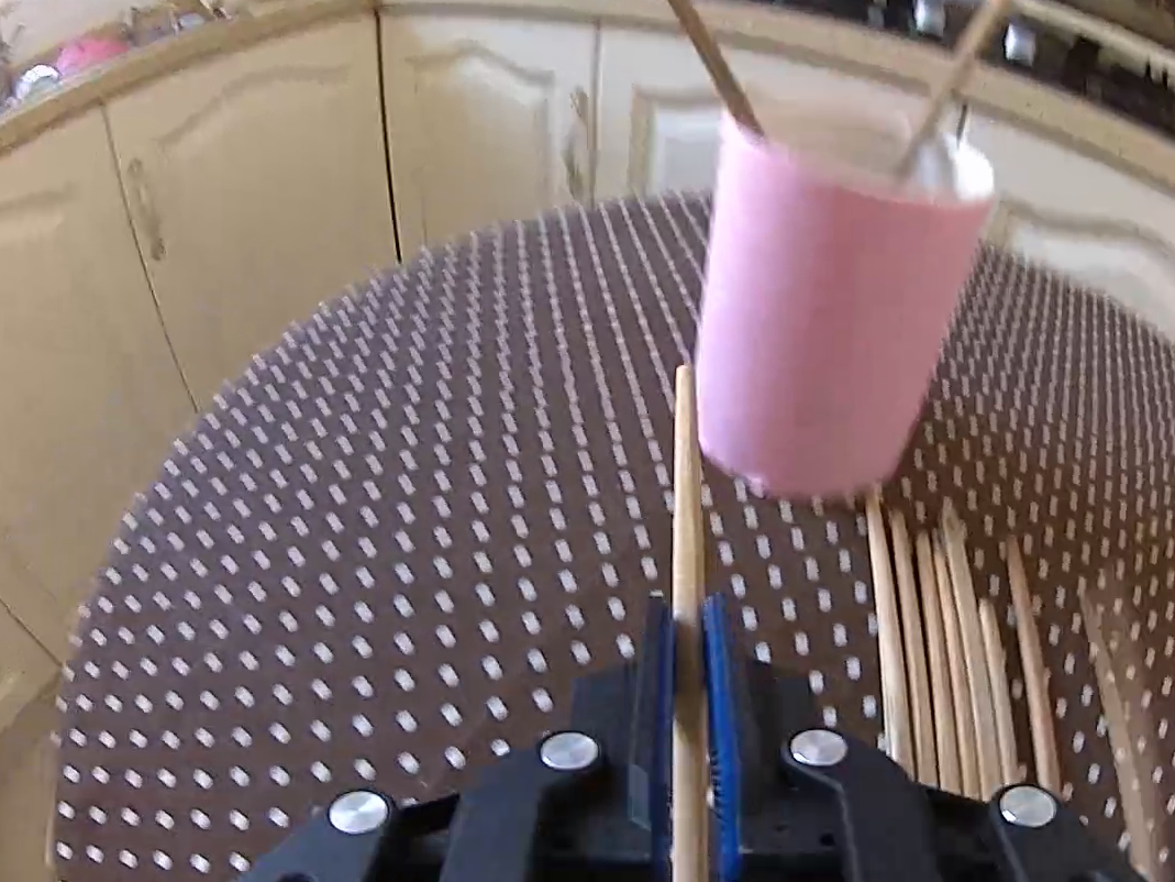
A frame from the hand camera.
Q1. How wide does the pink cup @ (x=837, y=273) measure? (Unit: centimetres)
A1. 7.4 cm.

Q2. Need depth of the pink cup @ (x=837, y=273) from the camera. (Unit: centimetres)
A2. 16.7 cm.

